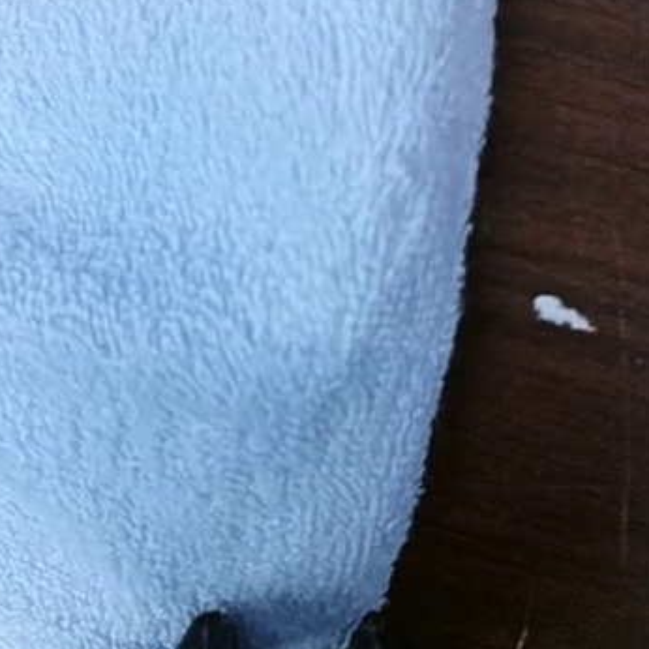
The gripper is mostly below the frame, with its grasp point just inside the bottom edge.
the towel seen at (75, 160) lateral position vs fingertips - Left by 3.3 cm.
the towel seen at (75, 160) depth from viewpoint - 9.2 cm.
